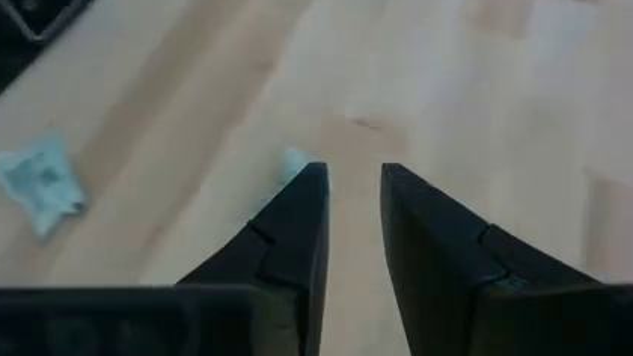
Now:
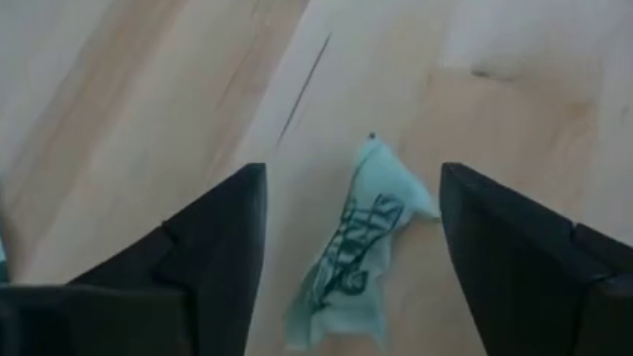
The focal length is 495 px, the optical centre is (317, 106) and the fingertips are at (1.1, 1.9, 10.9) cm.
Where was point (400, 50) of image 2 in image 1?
[316, 105]
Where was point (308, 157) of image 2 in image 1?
[261, 156]
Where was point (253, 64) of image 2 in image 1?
[236, 106]
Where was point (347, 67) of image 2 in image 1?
[286, 112]
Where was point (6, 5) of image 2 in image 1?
[73, 56]
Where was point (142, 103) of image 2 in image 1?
[166, 122]
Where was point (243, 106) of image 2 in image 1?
[227, 128]
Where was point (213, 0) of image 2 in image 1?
[212, 69]
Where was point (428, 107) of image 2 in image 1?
[326, 135]
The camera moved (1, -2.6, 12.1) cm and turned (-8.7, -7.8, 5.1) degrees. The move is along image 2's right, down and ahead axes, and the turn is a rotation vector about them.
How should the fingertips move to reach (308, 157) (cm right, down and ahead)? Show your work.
Match in image 1: (261, 156)
Lens distortion: small
With the camera's turn undone = (261, 156) rotated by (8.7, 7.8, -5.1) degrees = (330, 82)
Shift in y = 82 - 157 = -75 px
Pixels from centre = 82 - 106 = -24 px
Depth = (focal length × move down - pixels from centre × move ahead) / shift = (495 × (-2.6) - (-24) × 12.1) / (-75) = (-1287 - (-290.4)) / (-75) = -996.6 / (-75) = 13.3 cm
Right of the camera = (x - centre x) × depth / focal length = (308 - 317) × 13.3 / 495 = -0.2 cm
Down from the camera = (y - centre y) × depth / focal length = (157 - 106) × 13.3 / 495 = 1.4 cm
From the fingertips = (right, down, depth) - fingertips = (-0.2, 1.4, 13.3) - (1.1, 1.9, 10.9) = (-1.3, -0.5, 2.4) cm
Between the fingers? no
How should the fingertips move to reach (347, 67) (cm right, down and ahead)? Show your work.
Match in image 1: (286, 112)
Lens distortion: small
With the camera's turn undone = (286, 112) rotated by (8.7, 7.8, -5.1) degrees = (351, 36)
Shift in y = 36 - 67 = -31 px
Pixels from centre = 36 - 106 = -70 px
Depth = (focal length × move down - pixels from centre × move ahead) / shift = (495 × (-2.6) - (-70) × 12.1) / (-31) = (-1287 - (-847)) / (-31) = -440 / (-31) = 14.2 cm
Right of the camera = (x - centre x) × depth / focal length = (347 - 317) × 14.2 / 495 = 0.9 cm
Down from the camera = (y - centre y) × depth / focal length = (67 - 106) × 14.2 / 495 = -1.1 cm
From the fingertips = (right, down, depth) - fingertips = (0.9, -1.1, 14.2) - (1.1, 1.9, 10.9) = (-0.2, -3.0, 3.3) cm
Between the fingers? no
